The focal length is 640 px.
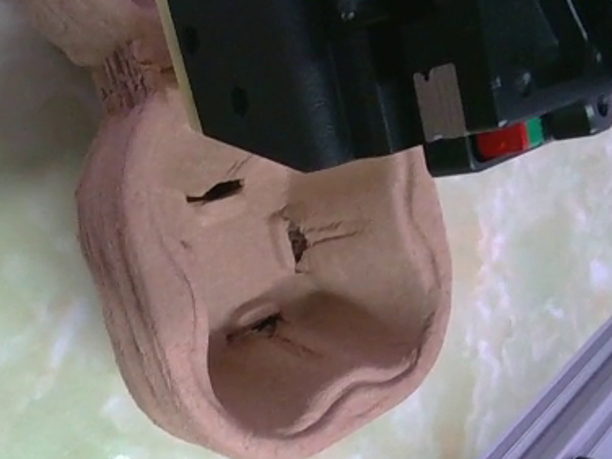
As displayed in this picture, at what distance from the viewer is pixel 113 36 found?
0.155 metres

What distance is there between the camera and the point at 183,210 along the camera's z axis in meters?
0.190

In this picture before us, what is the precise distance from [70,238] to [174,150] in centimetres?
6.6

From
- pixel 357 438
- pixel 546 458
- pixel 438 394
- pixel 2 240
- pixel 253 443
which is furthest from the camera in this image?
pixel 546 458

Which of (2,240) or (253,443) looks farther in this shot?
(2,240)

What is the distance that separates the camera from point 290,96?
0.354 ft

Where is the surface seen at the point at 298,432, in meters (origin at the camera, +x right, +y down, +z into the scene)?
(-0.002, 0.054, 0.166)

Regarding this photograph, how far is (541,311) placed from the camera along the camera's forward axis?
358 millimetres

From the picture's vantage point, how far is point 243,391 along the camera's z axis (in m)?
0.179

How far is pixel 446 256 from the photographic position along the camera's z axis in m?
0.205

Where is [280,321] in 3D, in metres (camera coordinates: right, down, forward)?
(-0.009, 0.031, 0.216)

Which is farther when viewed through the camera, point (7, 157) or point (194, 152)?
point (7, 157)

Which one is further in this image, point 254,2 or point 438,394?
point 438,394

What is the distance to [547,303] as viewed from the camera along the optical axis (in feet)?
1.186

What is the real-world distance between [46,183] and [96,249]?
0.057 m

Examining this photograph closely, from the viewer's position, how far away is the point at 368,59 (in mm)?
101

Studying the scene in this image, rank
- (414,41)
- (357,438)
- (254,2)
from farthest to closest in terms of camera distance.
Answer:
(357,438)
(254,2)
(414,41)

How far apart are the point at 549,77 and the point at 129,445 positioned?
179mm

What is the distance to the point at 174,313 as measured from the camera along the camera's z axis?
0.485 feet

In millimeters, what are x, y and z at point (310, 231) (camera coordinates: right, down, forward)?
(1, 1, 218)

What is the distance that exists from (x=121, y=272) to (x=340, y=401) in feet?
0.231

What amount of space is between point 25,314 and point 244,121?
0.115 metres

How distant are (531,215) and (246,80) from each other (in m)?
0.276
